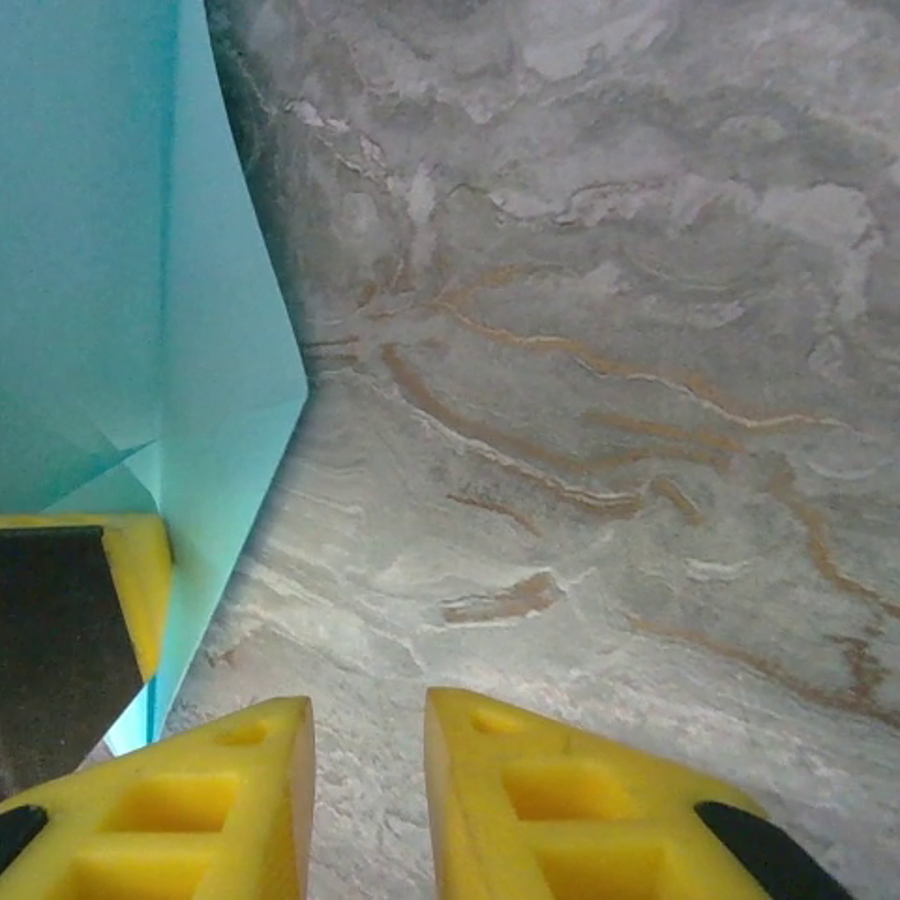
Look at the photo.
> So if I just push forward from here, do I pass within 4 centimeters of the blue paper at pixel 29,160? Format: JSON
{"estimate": false}
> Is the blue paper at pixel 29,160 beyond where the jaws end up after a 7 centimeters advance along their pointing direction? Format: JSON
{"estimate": true}
